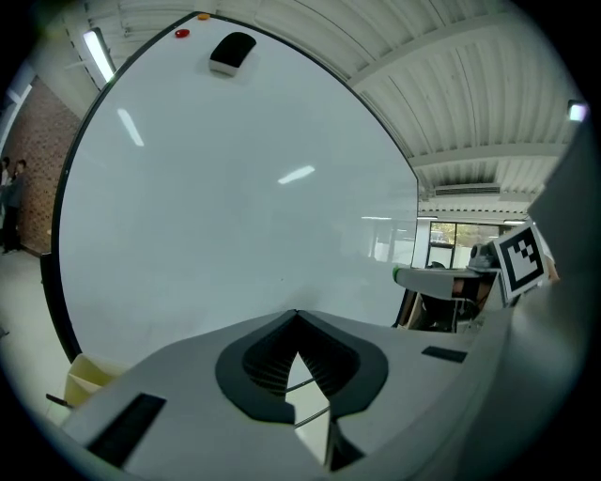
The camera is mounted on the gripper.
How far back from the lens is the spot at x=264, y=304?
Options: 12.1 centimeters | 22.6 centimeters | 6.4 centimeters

22.6 centimeters

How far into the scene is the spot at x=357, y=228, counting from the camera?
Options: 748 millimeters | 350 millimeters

350 millimeters

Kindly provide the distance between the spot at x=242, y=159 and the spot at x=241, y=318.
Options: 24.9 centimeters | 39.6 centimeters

24.9 centimeters

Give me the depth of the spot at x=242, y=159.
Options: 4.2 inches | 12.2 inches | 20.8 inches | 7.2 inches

7.2 inches

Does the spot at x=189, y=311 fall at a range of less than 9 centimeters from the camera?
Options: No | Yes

No

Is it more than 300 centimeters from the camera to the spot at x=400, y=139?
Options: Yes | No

No

